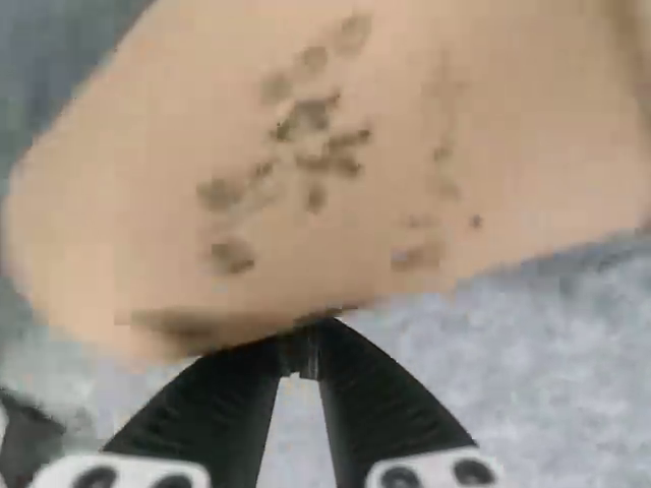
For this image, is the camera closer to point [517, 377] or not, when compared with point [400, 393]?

No

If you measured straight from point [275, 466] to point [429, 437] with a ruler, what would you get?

Point [275, 466] and point [429, 437] are 97 millimetres apart.

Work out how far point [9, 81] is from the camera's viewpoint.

By my estimate, point [9, 81] is 108 millimetres from the camera.

